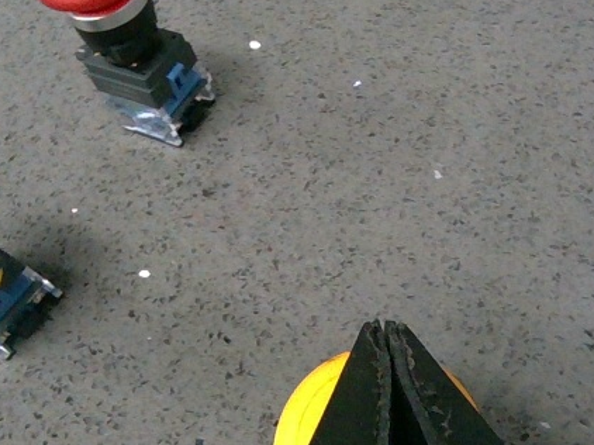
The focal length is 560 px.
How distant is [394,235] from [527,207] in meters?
0.047

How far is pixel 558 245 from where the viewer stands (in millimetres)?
184

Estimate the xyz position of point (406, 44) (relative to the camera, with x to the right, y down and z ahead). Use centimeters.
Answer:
(4.7, -7.7, 24.0)

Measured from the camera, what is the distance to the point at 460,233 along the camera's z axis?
193mm

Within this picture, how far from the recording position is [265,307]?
0.192 meters

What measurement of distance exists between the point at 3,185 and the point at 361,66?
0.160 meters

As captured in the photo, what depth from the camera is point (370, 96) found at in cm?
22.9

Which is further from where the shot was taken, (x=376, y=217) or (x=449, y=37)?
(x=449, y=37)

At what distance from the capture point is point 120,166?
0.234 meters

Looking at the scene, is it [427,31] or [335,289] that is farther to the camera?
[427,31]

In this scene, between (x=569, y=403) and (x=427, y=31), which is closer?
(x=569, y=403)

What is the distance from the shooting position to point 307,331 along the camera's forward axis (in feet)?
0.608

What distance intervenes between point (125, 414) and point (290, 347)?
57 mm

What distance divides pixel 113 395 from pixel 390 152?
0.130 metres

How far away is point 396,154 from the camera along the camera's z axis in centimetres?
21.3

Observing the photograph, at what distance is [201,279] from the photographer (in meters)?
0.202

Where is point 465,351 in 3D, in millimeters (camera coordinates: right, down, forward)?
(52, 40, 173)

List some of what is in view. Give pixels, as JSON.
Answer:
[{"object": "yellow cap", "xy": [304, 435]}]
